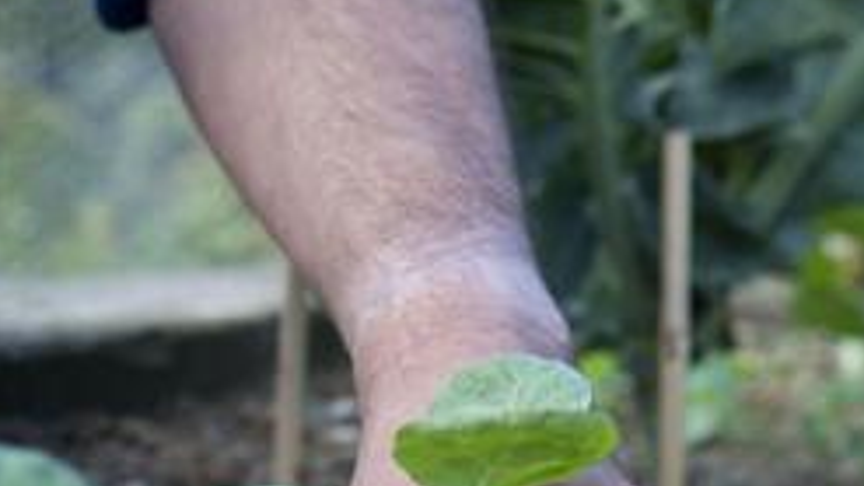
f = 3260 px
quick check: the small seedling in soil near (459, 466) or the wooden stake in soil near (673, 319) closer to cam? The small seedling in soil
What's the camera's distance to the green leaf near (505, 431) in inches? 36.2 inches
